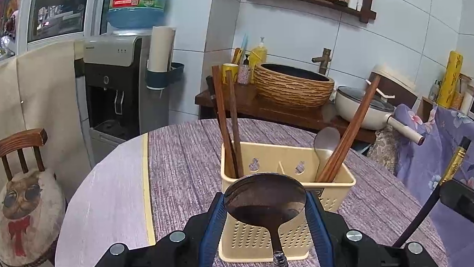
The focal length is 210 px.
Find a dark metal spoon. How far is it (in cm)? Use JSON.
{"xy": [267, 200], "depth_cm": 11.4}
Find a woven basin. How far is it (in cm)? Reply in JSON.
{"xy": [289, 86], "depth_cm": 81.8}
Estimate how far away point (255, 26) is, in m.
1.10
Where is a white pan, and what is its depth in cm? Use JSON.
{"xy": [348, 98], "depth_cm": 81.4}
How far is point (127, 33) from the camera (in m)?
0.61
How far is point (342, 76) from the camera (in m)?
1.17
